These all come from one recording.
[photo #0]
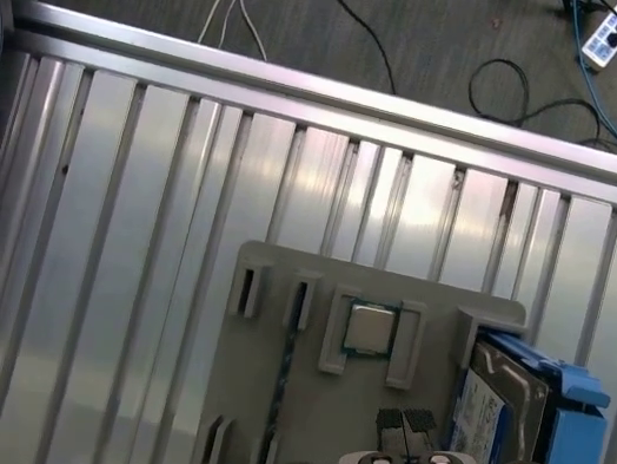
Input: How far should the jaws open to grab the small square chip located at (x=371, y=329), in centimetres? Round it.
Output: 3
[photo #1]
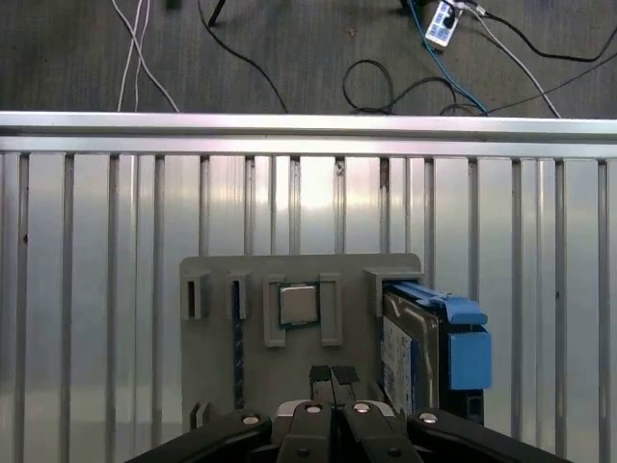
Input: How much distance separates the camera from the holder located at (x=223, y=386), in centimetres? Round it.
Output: 33
